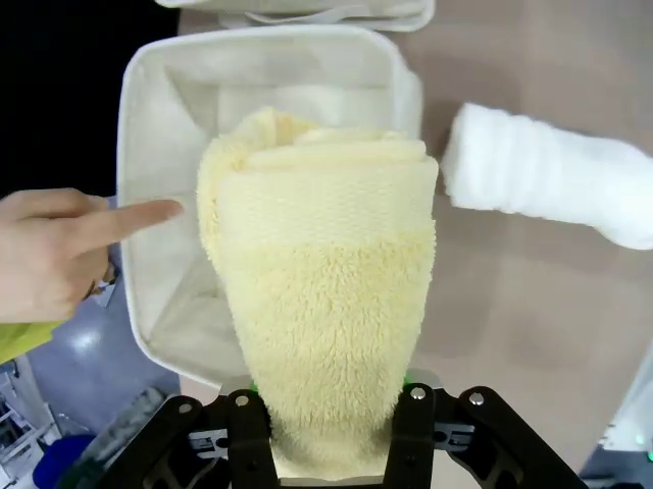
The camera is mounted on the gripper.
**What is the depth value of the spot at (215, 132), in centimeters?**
35.3 cm

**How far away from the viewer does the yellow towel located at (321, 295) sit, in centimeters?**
9.0 cm

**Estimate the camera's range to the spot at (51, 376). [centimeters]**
210.8 cm

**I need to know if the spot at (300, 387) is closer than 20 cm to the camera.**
yes

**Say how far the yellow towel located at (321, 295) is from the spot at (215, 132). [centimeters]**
31.4 cm

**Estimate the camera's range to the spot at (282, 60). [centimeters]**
25.9 cm

